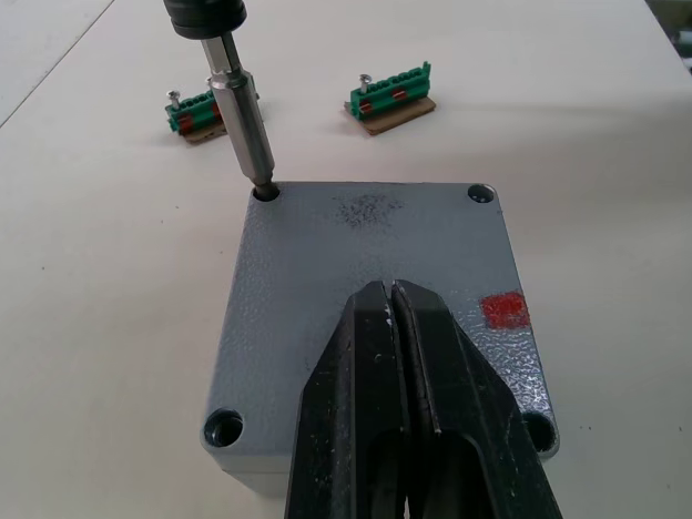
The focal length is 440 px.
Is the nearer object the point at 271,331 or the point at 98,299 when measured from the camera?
the point at 271,331

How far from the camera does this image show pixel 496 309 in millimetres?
104

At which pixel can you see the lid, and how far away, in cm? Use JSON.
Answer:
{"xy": [368, 245], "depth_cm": 11.5}

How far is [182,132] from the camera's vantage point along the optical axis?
0.227 metres

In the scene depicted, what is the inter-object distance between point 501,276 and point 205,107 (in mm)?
180

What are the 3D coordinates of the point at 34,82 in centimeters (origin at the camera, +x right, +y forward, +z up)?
(-19.7, 27.4, 11.2)

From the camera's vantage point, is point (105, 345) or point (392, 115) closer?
point (105, 345)

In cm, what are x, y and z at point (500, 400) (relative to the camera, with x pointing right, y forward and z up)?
(2.3, 6.4, -2.1)

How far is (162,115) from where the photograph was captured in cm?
24.9

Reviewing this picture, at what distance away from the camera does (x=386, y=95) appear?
228mm

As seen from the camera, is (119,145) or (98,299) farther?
(119,145)

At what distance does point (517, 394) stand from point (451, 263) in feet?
0.117

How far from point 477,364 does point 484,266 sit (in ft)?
0.150

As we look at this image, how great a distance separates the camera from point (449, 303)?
0.105 metres

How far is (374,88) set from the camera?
0.744 ft

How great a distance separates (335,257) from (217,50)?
54 mm

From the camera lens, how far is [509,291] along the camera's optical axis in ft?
0.350

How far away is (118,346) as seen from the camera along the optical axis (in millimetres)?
163
